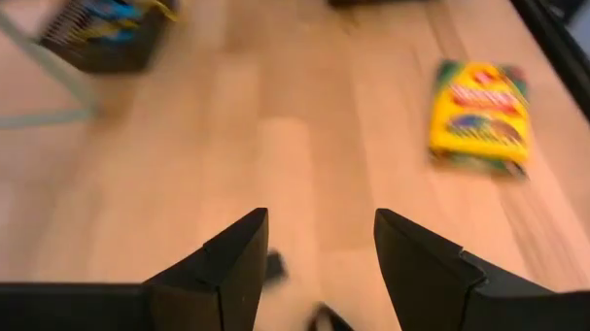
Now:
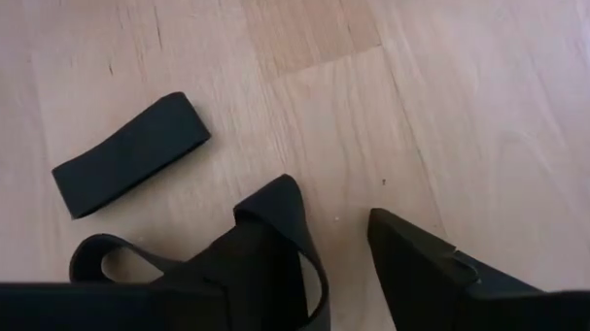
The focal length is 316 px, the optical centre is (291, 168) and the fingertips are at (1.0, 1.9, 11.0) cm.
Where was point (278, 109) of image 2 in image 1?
[323, 268]
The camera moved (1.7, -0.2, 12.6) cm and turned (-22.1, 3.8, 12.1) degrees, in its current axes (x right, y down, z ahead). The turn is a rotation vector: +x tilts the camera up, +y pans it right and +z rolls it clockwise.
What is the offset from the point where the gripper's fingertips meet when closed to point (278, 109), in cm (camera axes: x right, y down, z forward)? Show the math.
Same point in image 1: (323, 268)
Lens distortion: small
With the camera's turn undone = (323, 268) rotated by (22.1, -3.8, -12.1) degrees = (308, 137)
Parallax in x = 308 - 278 = 30 px
Pixels from centre = 308 - 291 = 17 px
Depth = (focal length * move right - pixels from centre * move ahead) / parallax = (316 * 1.7 - 17 * 12.6) / 30 = (537.2 - 214.2) / 30 = 323 / 30 = 10.8 cm
Right of the camera = (x - centre x) * depth / focal length = (278 - 291) * 10.8 / 316 = -0.4 cm
Down from the camera = (y - centre y) * depth / focal length = (109 - 168) * 10.8 / 316 = -2.0 cm
Offset = (right, down, depth) - fingertips = (-0.4, -2.0, 10.8) - (1.0, 1.9, 11.0) = (-1.4, -3.9, -0.2) cm
Would the fingertips close on that exact spot? no
